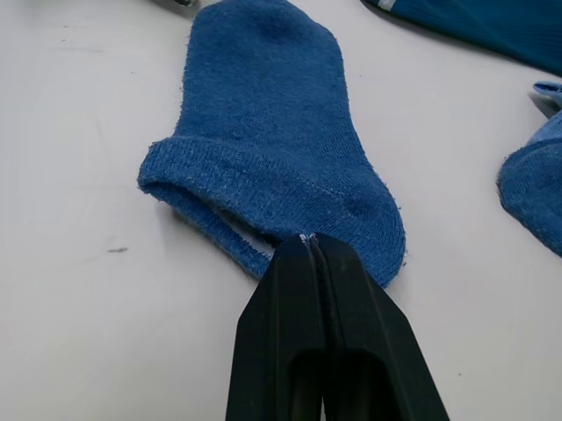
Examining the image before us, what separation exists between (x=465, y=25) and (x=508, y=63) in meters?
0.039

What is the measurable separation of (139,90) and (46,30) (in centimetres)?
5.3

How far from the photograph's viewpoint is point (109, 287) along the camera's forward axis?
0.098m

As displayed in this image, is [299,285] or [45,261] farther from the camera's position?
[45,261]

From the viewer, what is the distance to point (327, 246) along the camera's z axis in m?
0.085

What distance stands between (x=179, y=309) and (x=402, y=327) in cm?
6.3

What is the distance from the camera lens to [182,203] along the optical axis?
0.345ft

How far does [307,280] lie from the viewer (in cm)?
7.1

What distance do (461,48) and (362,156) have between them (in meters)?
0.144

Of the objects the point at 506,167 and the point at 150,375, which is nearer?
the point at 150,375

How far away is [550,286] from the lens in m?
0.136

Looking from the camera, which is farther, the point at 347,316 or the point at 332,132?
the point at 332,132

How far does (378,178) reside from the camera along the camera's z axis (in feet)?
0.434

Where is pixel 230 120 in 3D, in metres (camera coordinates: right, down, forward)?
(-0.020, -0.036, 0.135)

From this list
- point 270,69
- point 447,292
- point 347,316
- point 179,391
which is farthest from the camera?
point 270,69

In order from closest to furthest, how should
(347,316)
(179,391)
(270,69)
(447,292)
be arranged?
(347,316) → (179,391) → (447,292) → (270,69)

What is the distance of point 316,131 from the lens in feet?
0.464

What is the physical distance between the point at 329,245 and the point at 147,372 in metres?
0.058

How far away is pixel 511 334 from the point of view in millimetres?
120

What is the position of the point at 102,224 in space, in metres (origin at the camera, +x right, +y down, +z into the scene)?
(-0.056, 0.004, 0.107)

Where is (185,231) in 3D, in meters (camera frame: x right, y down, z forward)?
(-0.031, 0.007, 0.110)

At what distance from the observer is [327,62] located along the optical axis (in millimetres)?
167

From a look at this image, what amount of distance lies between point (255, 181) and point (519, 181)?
0.411ft
